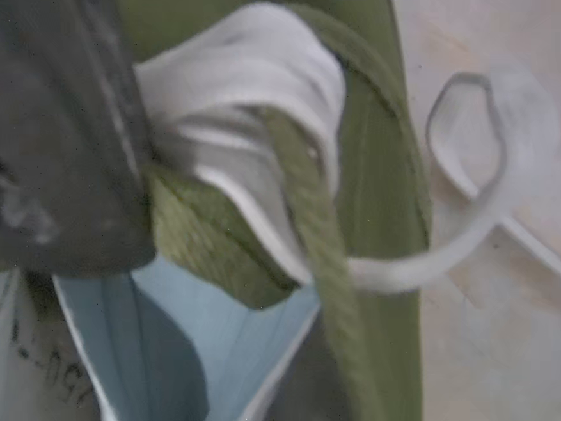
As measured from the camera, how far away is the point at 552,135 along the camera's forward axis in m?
0.164

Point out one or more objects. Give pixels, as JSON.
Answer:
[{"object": "light blue insole", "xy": [168, 338]}]

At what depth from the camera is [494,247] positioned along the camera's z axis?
0.162 m

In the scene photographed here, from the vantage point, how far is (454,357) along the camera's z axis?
15.9 cm

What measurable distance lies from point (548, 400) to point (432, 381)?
3.7cm

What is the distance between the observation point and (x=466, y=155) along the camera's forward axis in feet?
0.524

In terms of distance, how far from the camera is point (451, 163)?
0.159 meters

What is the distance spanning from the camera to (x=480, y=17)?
0.162m

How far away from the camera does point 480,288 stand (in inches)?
6.33

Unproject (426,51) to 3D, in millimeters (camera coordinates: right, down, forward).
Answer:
(45, -49, 158)

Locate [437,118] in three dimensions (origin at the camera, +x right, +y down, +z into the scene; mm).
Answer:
(48, -28, 159)

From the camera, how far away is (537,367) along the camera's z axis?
164 millimetres
